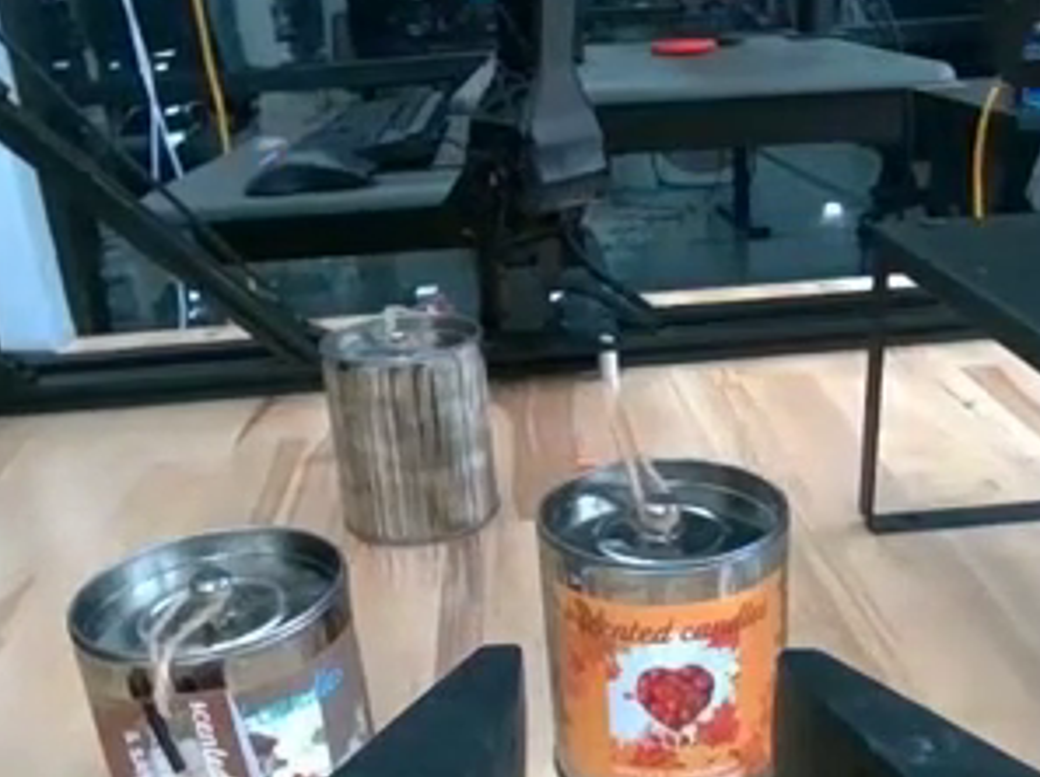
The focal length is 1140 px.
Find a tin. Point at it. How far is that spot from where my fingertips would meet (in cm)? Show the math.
Where the fingertips would meet: at (654, 692), depth ≈ 10.9 cm
Tin: at (225, 736), depth ≈ 28.9 cm
Forward = object depth − fingertip depth = 28.9 − 10.9 = 18.0 cm
Right of the fingertips ≈ -9.2 cm
Down from the fingertips ≈ 4.2 cm
Total distance = √(forward² + right² + down²) = √(18.0² + (-9.2)² + 4.2²) = 20.6 cm
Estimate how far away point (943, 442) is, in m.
0.623
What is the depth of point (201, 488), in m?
0.640
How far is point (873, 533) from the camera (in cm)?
53.1
